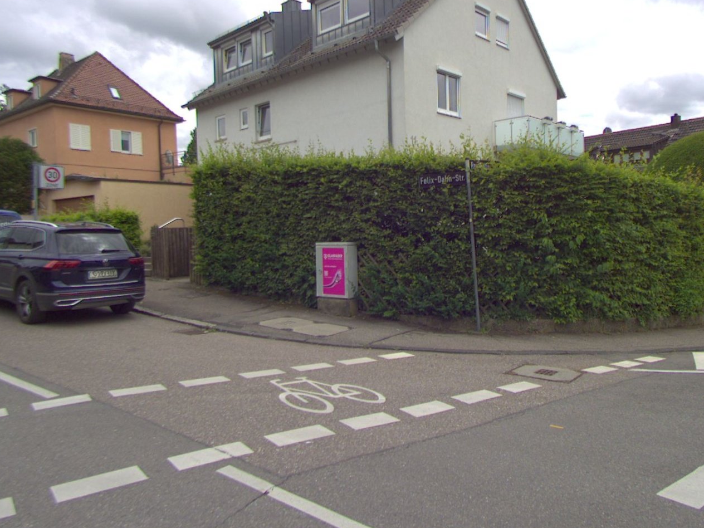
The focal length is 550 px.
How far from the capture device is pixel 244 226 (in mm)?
11860

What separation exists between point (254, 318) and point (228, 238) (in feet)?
10.0

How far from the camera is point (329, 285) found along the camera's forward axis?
33.6ft

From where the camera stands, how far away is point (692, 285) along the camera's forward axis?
36.1ft

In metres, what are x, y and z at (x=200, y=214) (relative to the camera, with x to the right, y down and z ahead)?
(-3.47, -1.10, 12.84)

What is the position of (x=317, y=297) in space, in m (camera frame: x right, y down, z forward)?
(-0.65, 0.62, 10.63)

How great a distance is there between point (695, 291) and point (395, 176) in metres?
6.83

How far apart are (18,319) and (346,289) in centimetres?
561

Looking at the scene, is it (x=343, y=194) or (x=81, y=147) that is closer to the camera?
(x=343, y=194)

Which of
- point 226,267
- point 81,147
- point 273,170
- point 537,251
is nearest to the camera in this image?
point 537,251

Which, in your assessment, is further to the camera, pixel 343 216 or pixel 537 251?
pixel 343 216

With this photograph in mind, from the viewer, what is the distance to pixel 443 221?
9.31 meters

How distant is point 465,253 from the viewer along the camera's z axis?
30.6 ft

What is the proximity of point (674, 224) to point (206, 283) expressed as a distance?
1007 centimetres

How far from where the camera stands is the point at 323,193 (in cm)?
1023

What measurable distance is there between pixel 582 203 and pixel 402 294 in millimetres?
3384

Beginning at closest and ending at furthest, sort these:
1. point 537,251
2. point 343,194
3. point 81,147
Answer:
point 537,251
point 343,194
point 81,147

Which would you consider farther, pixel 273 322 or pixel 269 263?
pixel 269 263

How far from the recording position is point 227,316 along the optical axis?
396 inches

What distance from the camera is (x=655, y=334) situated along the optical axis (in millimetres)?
9747

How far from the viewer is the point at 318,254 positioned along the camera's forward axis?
10.4 meters

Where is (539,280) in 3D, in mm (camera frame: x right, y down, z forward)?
(3242, 274, 9397)

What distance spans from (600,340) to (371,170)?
15.5ft
